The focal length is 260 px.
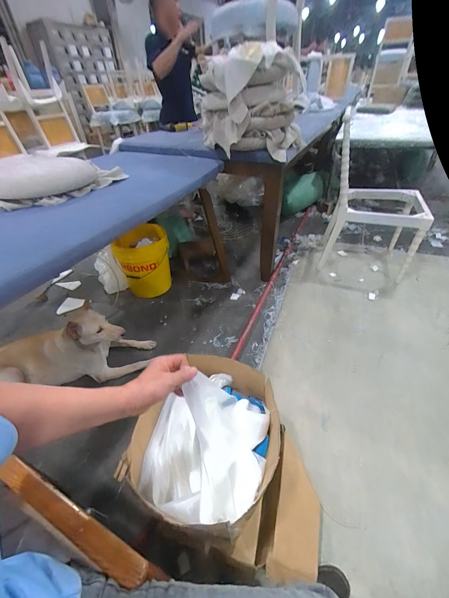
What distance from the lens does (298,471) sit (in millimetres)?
797

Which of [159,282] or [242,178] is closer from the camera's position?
[159,282]

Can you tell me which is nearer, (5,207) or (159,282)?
(5,207)

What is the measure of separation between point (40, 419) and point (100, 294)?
4.836 feet

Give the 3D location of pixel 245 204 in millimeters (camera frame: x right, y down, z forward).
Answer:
(211, -966, 2640)

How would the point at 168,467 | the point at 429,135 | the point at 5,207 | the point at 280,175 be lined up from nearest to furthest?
the point at 168,467
the point at 5,207
the point at 280,175
the point at 429,135

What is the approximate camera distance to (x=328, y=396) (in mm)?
1094

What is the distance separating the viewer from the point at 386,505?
0.801m

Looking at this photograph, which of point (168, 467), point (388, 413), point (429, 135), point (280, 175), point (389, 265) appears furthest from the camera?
point (429, 135)

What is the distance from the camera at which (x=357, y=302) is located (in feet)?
4.938

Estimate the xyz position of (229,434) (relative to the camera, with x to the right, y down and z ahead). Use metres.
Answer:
(0.014, 0.387, 0.742)

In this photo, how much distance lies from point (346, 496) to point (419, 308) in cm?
108.4

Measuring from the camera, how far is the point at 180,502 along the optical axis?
0.587 meters

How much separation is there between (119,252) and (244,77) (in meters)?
0.988

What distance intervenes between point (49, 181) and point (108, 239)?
1973mm

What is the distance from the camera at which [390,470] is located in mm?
865

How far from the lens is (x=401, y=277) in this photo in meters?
1.608

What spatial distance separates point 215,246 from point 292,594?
162.0 centimetres

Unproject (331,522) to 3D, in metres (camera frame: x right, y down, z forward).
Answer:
(0.321, 0.673, 0.778)

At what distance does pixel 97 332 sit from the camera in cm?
103.4

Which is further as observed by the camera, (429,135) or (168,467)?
(429,135)

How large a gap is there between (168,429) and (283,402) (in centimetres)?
52.0

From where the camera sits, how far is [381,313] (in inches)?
55.75
